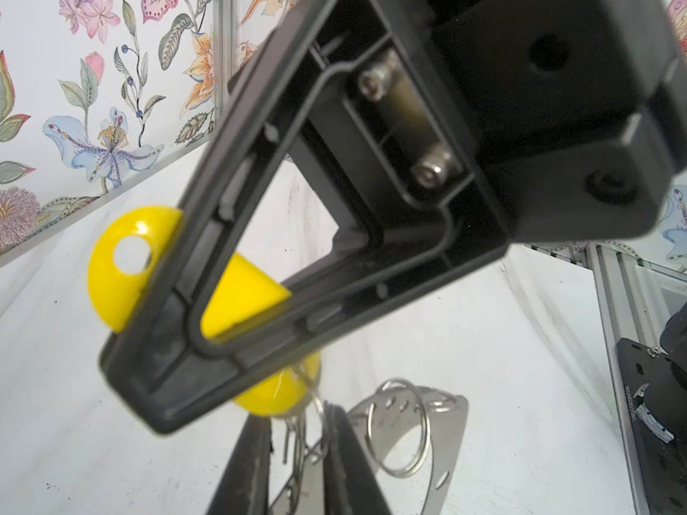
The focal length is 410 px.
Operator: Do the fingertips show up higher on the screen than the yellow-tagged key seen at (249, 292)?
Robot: no
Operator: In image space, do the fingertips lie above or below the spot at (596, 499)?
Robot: above
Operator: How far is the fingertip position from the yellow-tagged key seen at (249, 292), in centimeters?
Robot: approximately 3.9 cm
